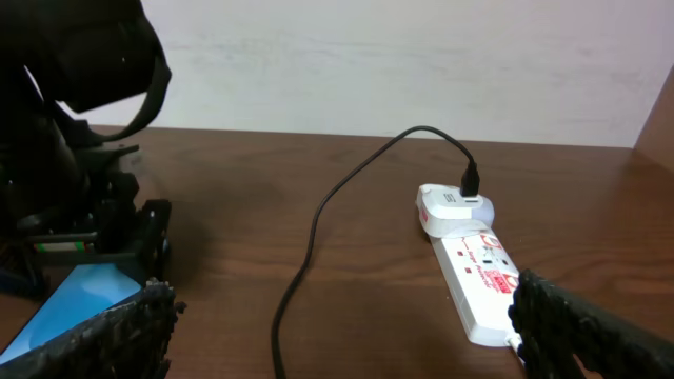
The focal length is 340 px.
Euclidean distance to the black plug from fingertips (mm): 278
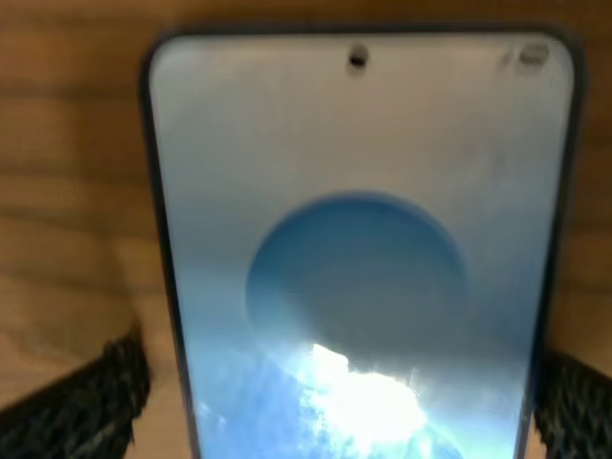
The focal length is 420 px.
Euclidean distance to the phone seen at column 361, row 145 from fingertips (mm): 54
